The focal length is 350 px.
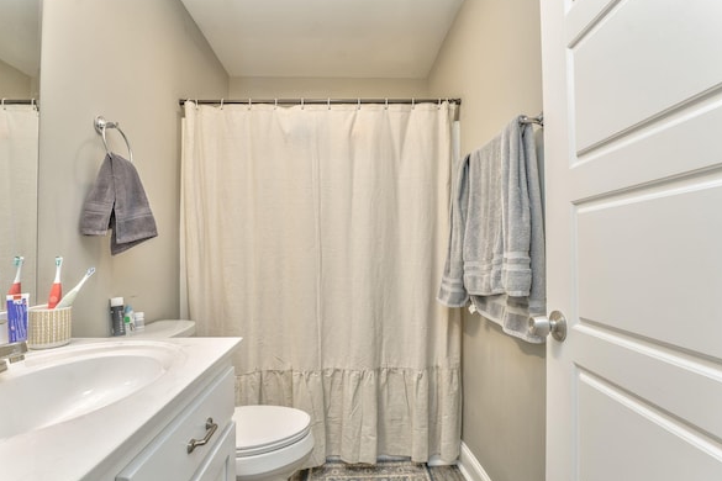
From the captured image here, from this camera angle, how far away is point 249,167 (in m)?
1.89

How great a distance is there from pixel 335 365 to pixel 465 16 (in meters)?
1.95

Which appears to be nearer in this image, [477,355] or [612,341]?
[612,341]

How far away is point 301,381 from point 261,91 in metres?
2.12

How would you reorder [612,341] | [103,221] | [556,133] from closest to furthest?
[612,341], [556,133], [103,221]

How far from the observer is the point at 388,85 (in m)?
2.75

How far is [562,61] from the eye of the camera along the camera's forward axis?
83 centimetres

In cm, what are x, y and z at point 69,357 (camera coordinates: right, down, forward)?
(-73, 29, 86)

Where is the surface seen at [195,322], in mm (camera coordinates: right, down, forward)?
(-837, 415, 1759)

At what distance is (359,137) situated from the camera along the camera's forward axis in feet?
6.30

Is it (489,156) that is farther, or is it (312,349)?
(312,349)

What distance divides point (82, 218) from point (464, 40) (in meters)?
1.90

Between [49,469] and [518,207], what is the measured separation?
1.20 meters

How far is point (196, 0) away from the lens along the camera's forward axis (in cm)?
189

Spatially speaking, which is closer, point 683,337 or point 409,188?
point 683,337

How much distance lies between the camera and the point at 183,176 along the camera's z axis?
1867 mm

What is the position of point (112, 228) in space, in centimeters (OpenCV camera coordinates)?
(-90, -4, 126)

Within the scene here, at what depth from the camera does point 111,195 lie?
123cm

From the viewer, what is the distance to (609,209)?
26.9 inches

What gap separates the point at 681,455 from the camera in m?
0.52

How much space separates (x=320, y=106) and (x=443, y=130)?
2.22ft

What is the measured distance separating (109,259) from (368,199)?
1.19m

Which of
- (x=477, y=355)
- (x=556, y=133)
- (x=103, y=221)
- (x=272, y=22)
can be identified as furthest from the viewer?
(x=272, y=22)
